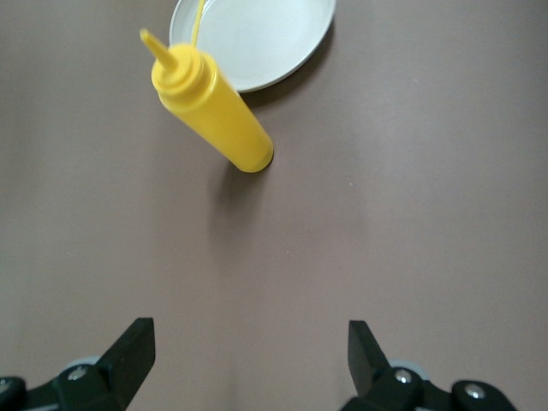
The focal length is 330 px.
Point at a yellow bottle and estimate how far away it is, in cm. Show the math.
Pixel: (193, 89)
Edges: (178, 116), (227, 81)
Span in pixels = sqrt((227 - 178)^2 + (116 - 81)^2) = 60 px
Real span: about 4.2 cm
Distance = focal length * real span / span in pixels = 330 * 4.2 / 60 = 23.1 cm
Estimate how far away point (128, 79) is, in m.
0.43
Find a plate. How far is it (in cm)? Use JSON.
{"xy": [259, 40], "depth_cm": 37.6}
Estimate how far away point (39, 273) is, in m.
0.39
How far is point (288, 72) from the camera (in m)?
0.33
